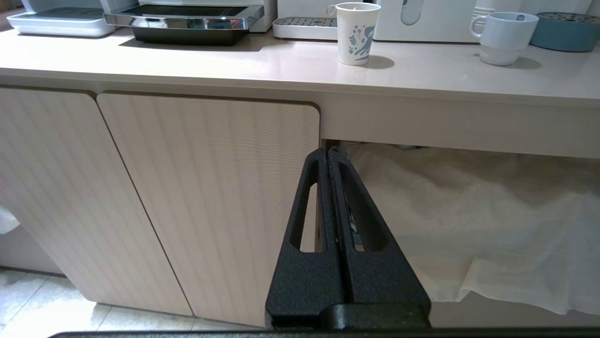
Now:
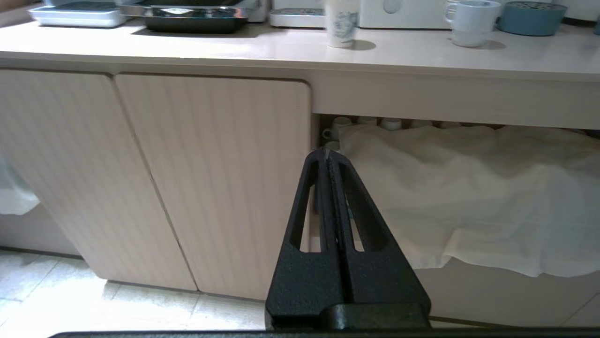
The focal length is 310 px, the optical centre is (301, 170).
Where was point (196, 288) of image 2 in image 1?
[191, 313]
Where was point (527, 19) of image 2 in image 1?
[562, 32]
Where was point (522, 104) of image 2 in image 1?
[564, 134]
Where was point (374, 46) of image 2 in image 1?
[392, 63]
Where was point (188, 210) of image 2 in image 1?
[182, 236]
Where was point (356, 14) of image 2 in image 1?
[372, 28]
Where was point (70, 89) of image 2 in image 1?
[48, 108]
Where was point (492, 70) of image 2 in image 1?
[532, 96]
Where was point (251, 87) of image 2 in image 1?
[252, 110]
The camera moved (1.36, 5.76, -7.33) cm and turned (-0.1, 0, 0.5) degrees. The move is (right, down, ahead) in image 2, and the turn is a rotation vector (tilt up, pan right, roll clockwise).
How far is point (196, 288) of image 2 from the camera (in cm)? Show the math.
In image 1: (191, 313)
Lens distortion: small
With the camera's turn undone = (191, 313) rotated by (0.1, 0, -0.5) degrees = (192, 313)
Shift in y = 313 − 288 = 25 px
Pixels from centre = 313 − 170 = 143 px
Depth = (focal length × move down − pixels from centre × move ahead) / shift = (310 × 5.76 − 143 × (-7.33)) / 25 = (1785.6 − (-1048.19)) / 25 = 2833.79 / 25 = 113.4 cm
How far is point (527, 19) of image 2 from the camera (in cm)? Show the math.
In image 1: (562, 32)
Lens distortion: small
With the camera's turn undone = (562, 32) rotated by (0.1, 0, -0.5) degrees = (561, 29)
Shift in x = 561 − 527 = 34 px
Pixels from centre = 561 − 301 = 260 px
Depth = (focal length × move right − pixels from centre × move ahead) / shift = (310 × 1.36 − 260 × (-7.33)) / 34 = (421.6 − (-1905.8)) / 34 = 2327.4 / 34 = 68.5 cm
